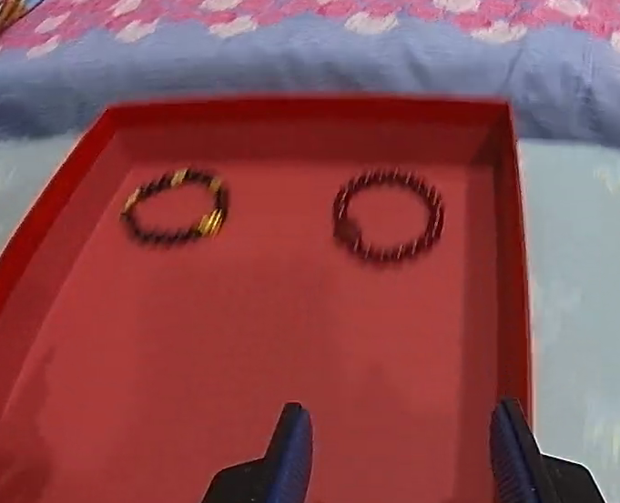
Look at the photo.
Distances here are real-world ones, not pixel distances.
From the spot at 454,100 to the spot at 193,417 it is 20 cm.
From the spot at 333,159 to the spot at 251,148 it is 5 cm.
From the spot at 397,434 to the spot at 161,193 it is 21 cm.
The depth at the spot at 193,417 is 23 cm.
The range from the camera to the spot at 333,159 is 33 cm.
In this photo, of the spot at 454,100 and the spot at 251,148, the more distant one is the spot at 251,148.
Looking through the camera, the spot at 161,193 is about 34 cm away.
